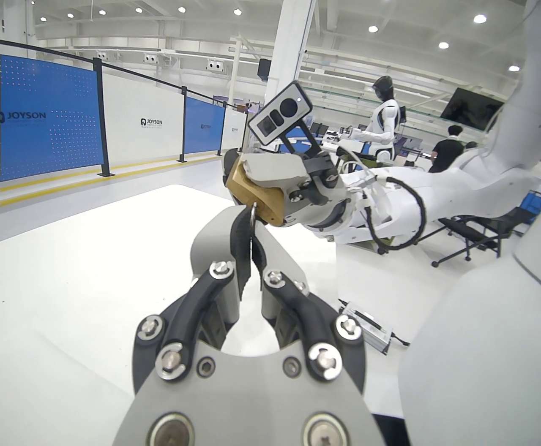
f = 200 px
Does point 92,420 appear closer to the camera than point 62,59 in this picture?
Yes
farther from camera: point 111,372 or point 181,118?
Point 181,118
Guess how far point 110,333 is from the lens. Answer in centimeters. Roughly is fine. Spell it out.
Twenty-four centimetres
Depth check: which is nearer the camera, point 142,137 or point 389,109?
Point 389,109
I want to know how far point 111,372 is from point 142,137. Answer in centimeters. Roughly is fine. Spell it out.
Three hundred seven centimetres
